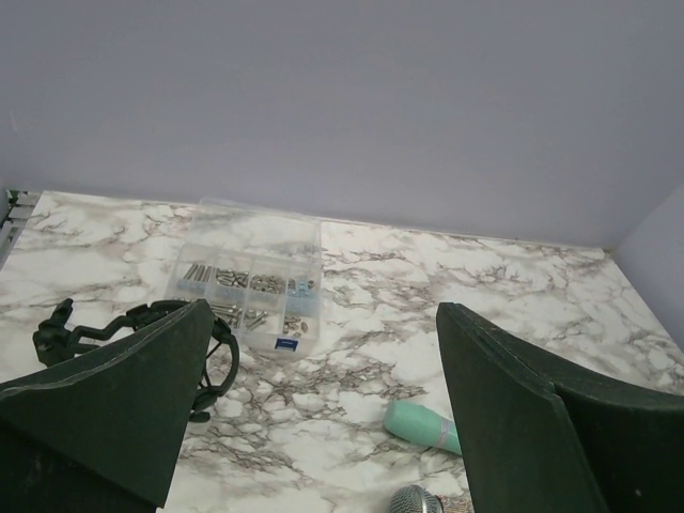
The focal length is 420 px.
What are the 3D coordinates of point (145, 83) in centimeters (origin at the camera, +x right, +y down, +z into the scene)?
(-26.3, -23.5, 54.7)

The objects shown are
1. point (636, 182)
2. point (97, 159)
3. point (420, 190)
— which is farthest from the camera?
point (636, 182)

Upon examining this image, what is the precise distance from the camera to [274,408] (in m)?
0.50

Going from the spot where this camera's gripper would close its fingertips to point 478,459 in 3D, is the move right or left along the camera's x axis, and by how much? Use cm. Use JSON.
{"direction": "right", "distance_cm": 4.1}

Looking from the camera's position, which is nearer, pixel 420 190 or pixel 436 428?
pixel 436 428

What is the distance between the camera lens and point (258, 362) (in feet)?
1.74

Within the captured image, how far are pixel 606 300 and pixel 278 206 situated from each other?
0.66 metres

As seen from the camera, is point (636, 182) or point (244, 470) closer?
point (244, 470)

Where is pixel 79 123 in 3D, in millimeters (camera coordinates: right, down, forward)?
(-368, -192, 574)

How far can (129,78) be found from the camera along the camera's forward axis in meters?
0.54

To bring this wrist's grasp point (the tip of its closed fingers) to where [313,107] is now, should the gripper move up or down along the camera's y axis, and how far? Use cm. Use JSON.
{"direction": "up", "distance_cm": 24.2}

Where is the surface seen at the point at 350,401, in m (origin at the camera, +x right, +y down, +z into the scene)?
(0.007, 0.177, 0.529)

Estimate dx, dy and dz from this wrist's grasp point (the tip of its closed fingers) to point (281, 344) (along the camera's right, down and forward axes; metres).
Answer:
(-0.072, 0.084, 0.371)

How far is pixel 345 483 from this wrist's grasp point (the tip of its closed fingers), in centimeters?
38.6

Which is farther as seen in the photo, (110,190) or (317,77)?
(110,190)

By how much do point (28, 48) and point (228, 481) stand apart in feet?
1.82

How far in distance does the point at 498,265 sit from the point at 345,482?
50.7 centimetres

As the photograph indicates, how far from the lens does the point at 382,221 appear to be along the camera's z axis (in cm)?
79.5

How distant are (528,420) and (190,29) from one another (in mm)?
575

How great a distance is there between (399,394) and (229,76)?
1.578 ft

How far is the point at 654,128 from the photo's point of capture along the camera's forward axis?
717 millimetres

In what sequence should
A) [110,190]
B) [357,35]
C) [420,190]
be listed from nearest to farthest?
[357,35]
[110,190]
[420,190]

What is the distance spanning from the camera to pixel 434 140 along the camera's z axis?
2.215 feet

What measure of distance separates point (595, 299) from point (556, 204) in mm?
201

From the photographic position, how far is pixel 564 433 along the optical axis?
67 mm

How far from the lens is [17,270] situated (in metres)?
0.53

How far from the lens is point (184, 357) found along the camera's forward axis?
0.405 ft
